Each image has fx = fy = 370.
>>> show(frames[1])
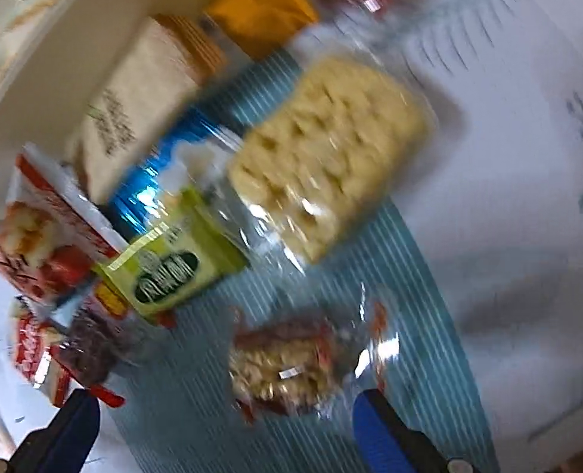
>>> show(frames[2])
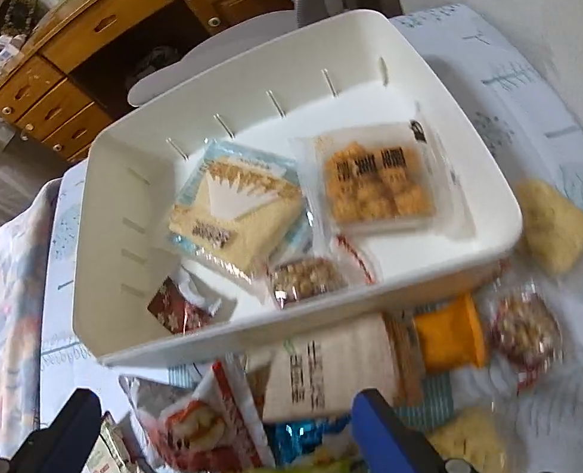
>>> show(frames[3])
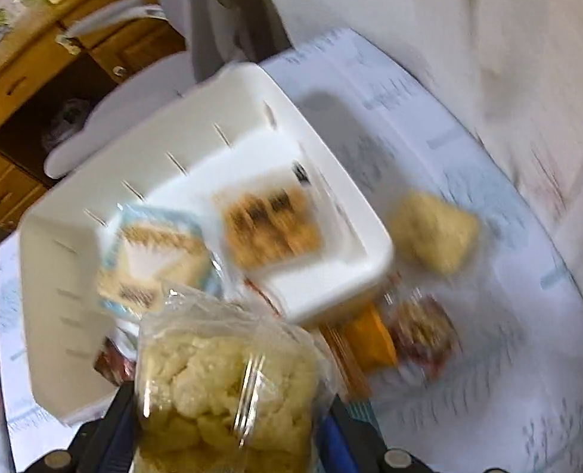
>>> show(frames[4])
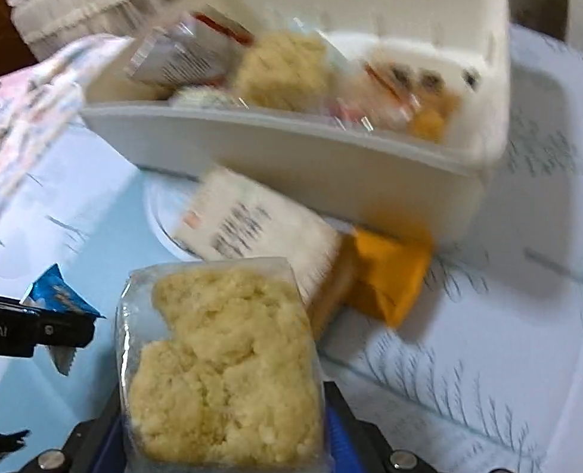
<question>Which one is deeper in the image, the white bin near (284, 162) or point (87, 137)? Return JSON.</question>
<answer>{"result": "point (87, 137)"}</answer>
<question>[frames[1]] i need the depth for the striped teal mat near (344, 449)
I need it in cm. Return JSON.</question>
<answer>{"result_cm": 16.9}</answer>
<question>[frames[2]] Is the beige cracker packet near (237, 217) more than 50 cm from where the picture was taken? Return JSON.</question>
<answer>{"result": false}</answer>
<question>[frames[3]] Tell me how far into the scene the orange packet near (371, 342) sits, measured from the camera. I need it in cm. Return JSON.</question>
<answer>{"result_cm": 26.0}</answer>
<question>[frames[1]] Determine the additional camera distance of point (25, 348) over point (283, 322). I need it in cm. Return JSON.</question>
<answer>{"result_cm": 4.8}</answer>
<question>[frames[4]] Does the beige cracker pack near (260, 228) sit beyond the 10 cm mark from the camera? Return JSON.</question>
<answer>{"result": true}</answer>
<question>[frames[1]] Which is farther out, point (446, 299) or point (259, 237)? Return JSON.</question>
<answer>{"result": "point (259, 237)"}</answer>
